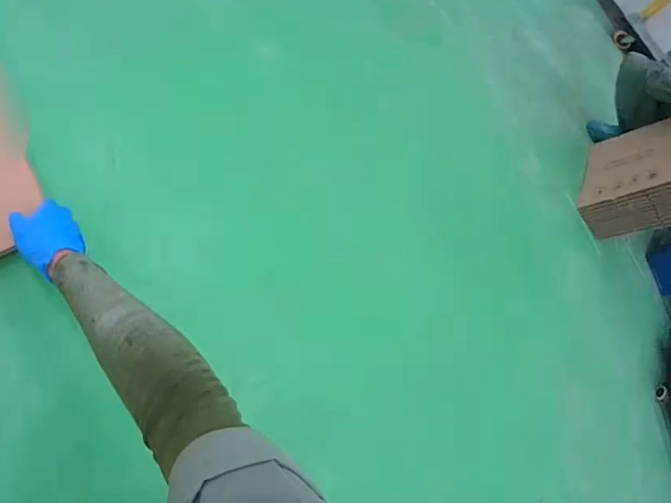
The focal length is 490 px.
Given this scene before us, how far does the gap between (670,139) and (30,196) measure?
1.718 metres

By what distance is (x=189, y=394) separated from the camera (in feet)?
1.094

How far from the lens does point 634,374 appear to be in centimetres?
125.5

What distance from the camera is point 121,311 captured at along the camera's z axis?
0.406 m

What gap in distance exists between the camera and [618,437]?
1122 mm

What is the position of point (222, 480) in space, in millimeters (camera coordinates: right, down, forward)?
(-66, 141, 275)

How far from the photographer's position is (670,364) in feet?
4.651

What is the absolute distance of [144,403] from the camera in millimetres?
364

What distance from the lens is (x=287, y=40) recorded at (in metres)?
1.263

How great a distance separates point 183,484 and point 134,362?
0.128 metres

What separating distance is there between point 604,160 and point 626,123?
1.063 feet

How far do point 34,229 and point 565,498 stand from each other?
1186 millimetres

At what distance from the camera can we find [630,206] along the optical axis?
4.098 feet

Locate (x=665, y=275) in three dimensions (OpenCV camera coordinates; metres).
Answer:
(1.317, 0.028, 1.619)

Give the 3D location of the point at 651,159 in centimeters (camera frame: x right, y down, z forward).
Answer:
(98.3, -31.3, 126.3)

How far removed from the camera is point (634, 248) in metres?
1.571
